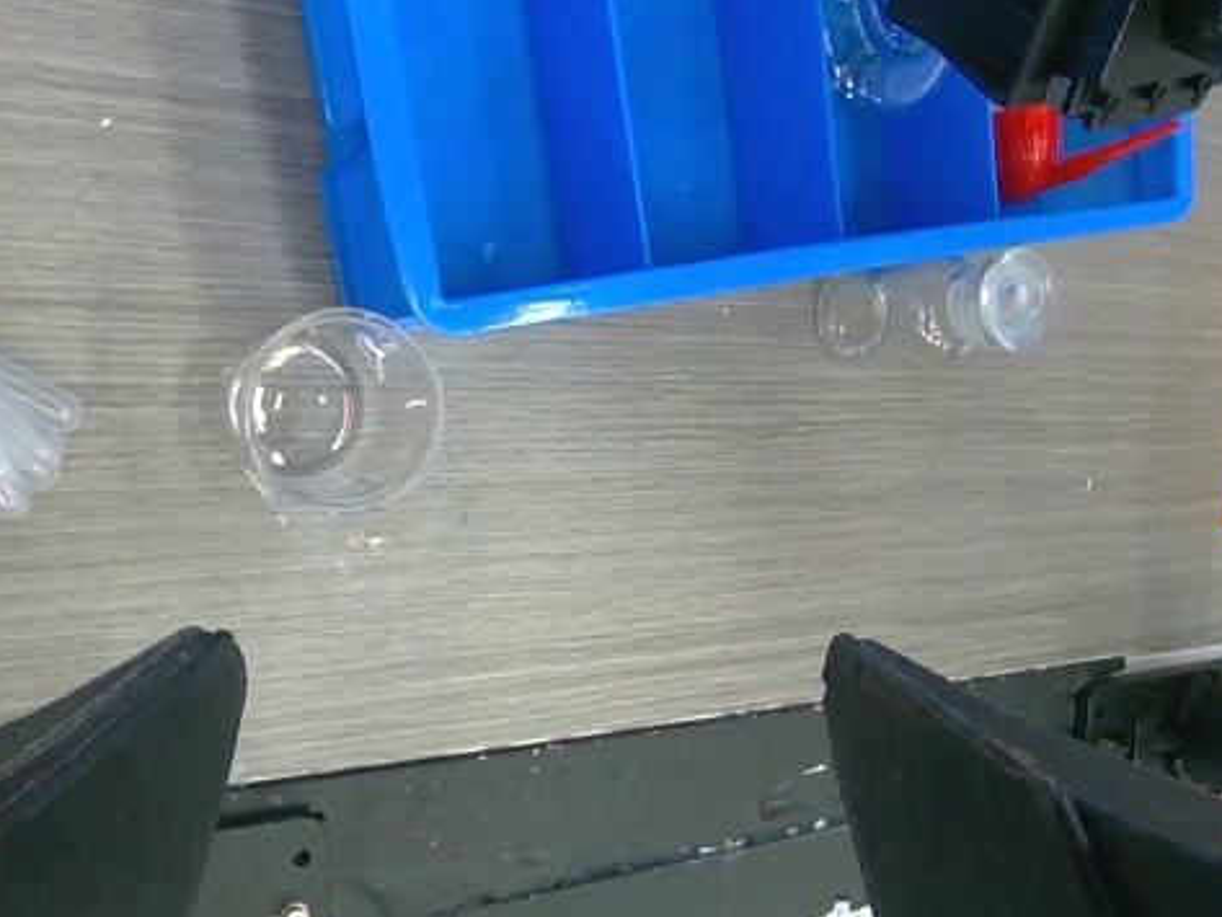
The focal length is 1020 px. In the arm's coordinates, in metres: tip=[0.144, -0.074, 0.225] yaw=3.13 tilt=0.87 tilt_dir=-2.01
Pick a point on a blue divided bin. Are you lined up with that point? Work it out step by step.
Blue divided bin: at (582, 109)
Going straight down, the gripper lands at: (254, 508)
Gap right in the image ≈ 0.109 m
Gap up in the image ≈ 0.136 m
Image right, in the arm's axes = (cos(yaw), sin(yaw)) = (cos(3.13), sin(3.13)) = (-1.000, 0.012)
Image up, in the arm's axes = (-sin(yaw), cos(yaw)) = (-0.012, -1.000)
Move = gap right * image right + gap up * image up = 0.109 * (-1.000, 0.012) + 0.136 * (-0.012, -1.000) = (-0.111, -0.135) m
Target = tip + move = (0.144, -0.074) + (-0.111, -0.135) = (0.033, -0.209) m
Distance to move = sqrt((-0.111)^2 + (-0.135)^2) = 0.175 m
Lined up (within 0.02 m)? 0.175 >= 0.02, so no
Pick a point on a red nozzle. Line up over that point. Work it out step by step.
Red nozzle: at (1029, 130)
Going straight down, the gripper lands at: (254, 508)
Gap right in the image ≈ 0.314 m
Gap up in the image ≈ 0.151 m
Image right, in the arm's axes = (cos(yaw), sin(yaw)) = (cos(3.13), sin(3.13)) = (-1.000, 0.012)
Image up, in the arm's axes = (-sin(yaw), cos(yaw)) = (-0.012, -1.000)
Move = gap right * image right + gap up * image up = 0.314 * (-1.000, 0.012) + 0.151 * (-0.012, -1.000) = (-0.316, -0.147) m
Target = tip + move = (0.144, -0.074) + (-0.316, -0.147) = (-0.172, -0.221) m
Distance to move = sqrt((-0.316)^2 + (-0.147)^2) = 0.349 m
Already lined up (within 0.02 m)? 0.349 >= 0.02, so no
